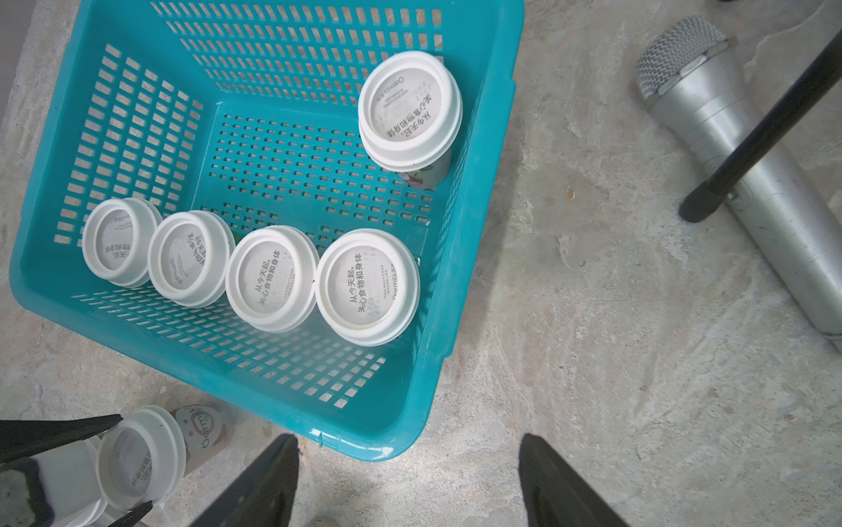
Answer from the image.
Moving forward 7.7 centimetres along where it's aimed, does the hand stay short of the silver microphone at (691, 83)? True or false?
true
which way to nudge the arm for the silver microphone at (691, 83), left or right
The answer is right.
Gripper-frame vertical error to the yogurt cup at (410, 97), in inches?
The gripper should go 4.0 inches up.
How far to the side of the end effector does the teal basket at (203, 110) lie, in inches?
Maybe 9.1 inches left.
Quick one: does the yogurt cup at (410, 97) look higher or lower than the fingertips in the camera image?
In the camera image, the yogurt cup at (410, 97) appears higher than the fingertips.
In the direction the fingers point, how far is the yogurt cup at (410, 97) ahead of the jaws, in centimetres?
17.6 centimetres more.
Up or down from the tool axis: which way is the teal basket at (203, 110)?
Go up.
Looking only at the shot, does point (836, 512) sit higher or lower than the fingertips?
In the shot, point (836, 512) appears lower than the fingertips.
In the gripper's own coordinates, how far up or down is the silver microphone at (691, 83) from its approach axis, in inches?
Move the gripper 4.2 inches up.
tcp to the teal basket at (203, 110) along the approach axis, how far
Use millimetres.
The teal basket at (203, 110) is 306 millimetres ahead.
